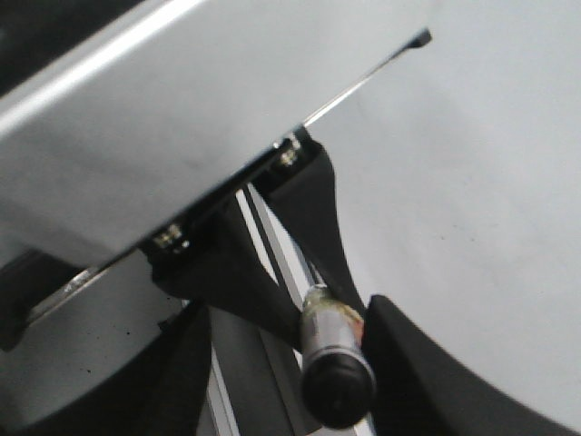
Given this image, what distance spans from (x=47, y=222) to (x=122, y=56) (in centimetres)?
2.3

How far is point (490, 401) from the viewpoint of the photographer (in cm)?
7.0

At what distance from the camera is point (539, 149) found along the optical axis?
21.4 centimetres

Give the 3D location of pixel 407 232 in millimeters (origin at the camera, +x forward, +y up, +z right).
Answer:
(292, -16, 74)

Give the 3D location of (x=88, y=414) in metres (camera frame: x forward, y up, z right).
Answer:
(0.066, -0.030, -0.030)

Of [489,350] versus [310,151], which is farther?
[489,350]

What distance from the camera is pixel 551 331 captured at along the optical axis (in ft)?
0.72

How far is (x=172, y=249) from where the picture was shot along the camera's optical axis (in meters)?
0.13

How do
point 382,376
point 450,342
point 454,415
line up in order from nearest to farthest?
1. point 454,415
2. point 382,376
3. point 450,342

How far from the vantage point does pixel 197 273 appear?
5.02 inches

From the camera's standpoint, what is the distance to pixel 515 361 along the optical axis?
9.32 inches

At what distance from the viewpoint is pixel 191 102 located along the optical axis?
0.152 feet

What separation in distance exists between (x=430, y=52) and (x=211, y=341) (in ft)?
0.76

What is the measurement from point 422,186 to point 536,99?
0.08 metres

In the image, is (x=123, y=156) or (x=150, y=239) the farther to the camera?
(x=150, y=239)

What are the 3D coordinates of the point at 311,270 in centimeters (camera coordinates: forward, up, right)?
(42.2, -5.9, 1.7)

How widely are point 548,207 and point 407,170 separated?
9.1 cm

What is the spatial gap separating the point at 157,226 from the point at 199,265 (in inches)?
2.66

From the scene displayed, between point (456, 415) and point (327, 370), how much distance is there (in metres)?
0.03

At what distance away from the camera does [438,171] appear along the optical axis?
266mm

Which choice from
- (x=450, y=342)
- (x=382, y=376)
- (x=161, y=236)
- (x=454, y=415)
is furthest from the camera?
(x=450, y=342)

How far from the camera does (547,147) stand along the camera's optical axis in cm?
21.0

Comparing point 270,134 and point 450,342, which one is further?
point 450,342
